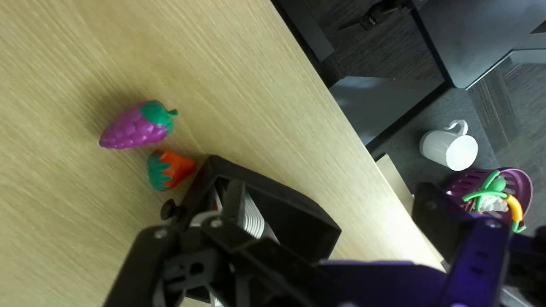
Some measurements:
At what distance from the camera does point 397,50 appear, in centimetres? 128 centimetres
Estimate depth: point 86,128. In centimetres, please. 33 centimetres
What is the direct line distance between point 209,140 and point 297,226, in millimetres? 163 millimetres
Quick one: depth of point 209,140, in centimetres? 36 centimetres
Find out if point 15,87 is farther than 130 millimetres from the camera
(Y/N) Y
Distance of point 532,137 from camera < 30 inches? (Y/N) N
